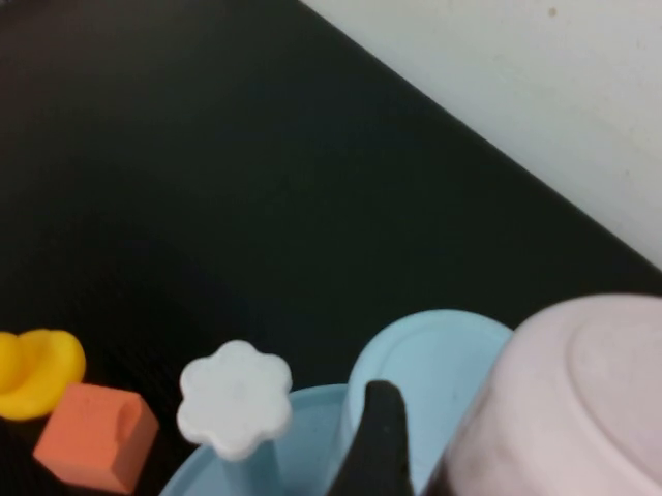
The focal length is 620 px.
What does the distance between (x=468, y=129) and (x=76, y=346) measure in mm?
282

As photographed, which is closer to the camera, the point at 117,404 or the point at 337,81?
the point at 117,404

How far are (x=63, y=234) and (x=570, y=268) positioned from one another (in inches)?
11.67

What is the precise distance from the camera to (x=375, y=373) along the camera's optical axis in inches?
7.46

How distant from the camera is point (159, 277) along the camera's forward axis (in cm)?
35.7

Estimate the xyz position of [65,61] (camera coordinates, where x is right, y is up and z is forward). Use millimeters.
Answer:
(-193, 147, 475)

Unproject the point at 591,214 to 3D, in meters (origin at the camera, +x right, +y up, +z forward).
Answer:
(0.162, 0.025, 0.380)

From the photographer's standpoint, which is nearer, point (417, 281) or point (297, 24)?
point (417, 281)

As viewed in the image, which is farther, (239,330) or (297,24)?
(297,24)

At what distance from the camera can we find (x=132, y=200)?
15.26 inches

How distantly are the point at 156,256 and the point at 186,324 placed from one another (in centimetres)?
5.1

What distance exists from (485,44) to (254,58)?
18.0cm

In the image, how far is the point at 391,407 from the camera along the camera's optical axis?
10.0 centimetres

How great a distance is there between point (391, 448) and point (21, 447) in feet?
0.898

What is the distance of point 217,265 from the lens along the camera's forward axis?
0.358 m

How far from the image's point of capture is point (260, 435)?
0.183 metres

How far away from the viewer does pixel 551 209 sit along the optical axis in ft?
1.264

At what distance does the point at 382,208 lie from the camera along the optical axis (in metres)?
0.385

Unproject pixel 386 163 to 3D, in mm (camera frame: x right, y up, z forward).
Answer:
(42, 60, 407)

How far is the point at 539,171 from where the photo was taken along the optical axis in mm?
397

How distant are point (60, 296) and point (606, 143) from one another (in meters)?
0.312
